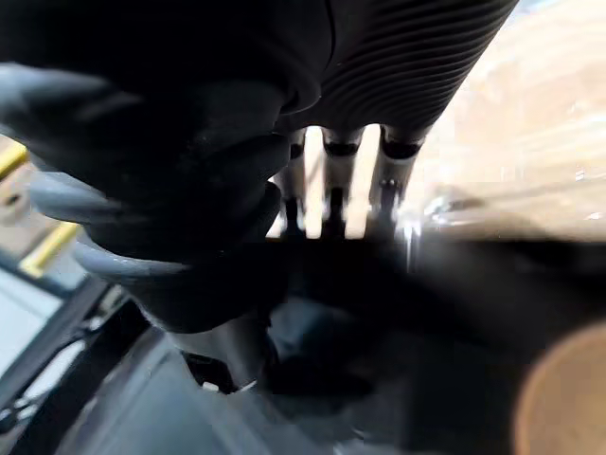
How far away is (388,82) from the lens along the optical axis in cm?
7.3

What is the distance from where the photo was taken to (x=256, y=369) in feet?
0.387

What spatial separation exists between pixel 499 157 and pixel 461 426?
0.459ft

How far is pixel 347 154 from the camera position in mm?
119

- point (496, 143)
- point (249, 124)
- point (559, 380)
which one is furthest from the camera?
point (496, 143)

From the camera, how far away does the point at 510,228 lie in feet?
0.459

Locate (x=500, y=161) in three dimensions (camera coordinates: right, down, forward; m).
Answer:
(0.116, -0.043, 0.161)

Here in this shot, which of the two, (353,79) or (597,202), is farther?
(597,202)

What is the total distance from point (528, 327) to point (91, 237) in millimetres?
160

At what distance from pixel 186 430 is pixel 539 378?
0.158m

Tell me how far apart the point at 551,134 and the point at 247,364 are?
194 millimetres

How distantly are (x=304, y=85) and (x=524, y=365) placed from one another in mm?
133

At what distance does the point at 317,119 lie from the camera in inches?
3.66

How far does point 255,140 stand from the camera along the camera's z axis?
0.065 meters

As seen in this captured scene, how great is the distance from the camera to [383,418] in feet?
0.376

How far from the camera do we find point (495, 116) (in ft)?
0.571

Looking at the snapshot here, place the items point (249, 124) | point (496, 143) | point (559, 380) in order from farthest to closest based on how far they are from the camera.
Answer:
point (496, 143), point (559, 380), point (249, 124)

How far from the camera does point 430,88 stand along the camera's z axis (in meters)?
0.076

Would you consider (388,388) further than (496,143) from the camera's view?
No

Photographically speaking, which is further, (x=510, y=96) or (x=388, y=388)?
(x=510, y=96)

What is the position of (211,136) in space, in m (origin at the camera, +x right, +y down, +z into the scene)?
(-0.017, -0.020, 0.057)

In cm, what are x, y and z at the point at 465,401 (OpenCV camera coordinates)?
(6.6, 6.4, 11.1)

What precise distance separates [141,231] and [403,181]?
4.35 inches
